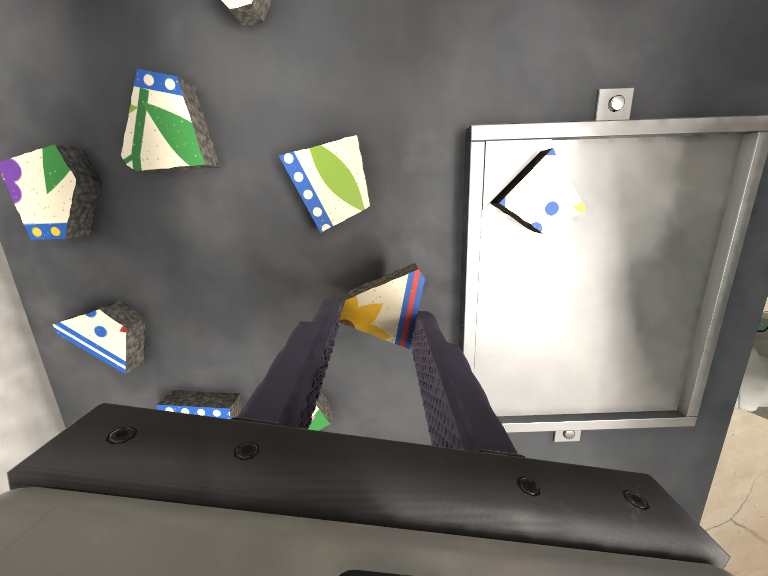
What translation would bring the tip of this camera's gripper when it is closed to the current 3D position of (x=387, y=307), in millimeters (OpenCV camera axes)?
(7, -9, -7)

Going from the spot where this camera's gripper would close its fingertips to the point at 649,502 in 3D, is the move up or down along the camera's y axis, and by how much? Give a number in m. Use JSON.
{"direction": "down", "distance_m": 0.024}

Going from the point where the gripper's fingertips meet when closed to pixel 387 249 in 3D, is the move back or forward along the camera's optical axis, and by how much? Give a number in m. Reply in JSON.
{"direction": "forward", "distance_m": 0.042}

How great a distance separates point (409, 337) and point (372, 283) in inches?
1.64

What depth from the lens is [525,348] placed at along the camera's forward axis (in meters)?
0.268

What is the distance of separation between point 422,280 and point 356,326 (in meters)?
0.050

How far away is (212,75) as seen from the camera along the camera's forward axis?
21.7 cm

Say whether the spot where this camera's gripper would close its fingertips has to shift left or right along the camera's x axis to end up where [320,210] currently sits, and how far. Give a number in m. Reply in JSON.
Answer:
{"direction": "left", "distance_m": 0.038}

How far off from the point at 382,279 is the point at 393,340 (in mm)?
39

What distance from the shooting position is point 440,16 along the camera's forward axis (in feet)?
0.686

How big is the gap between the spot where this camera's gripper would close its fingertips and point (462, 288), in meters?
0.081

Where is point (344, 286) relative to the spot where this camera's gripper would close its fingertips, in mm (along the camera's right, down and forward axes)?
(-27, -23, 50)

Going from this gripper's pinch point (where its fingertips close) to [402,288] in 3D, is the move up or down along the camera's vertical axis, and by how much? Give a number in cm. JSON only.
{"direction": "up", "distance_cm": 2.1}

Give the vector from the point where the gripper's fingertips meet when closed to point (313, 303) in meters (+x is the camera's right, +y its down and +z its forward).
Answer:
(-0.052, -0.009, 0.053)

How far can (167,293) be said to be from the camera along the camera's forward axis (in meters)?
0.257

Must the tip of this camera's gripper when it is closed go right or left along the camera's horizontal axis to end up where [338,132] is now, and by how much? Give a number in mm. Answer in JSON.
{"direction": "left", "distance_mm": 27}

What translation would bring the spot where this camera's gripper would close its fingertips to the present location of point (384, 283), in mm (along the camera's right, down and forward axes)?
(5, -24, -9)

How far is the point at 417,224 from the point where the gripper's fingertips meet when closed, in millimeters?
84

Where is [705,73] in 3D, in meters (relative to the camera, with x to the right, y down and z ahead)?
(0.217, -0.144, 0.219)

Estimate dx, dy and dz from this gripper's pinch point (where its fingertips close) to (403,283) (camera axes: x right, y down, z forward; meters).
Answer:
(0.016, -0.024, -0.011)
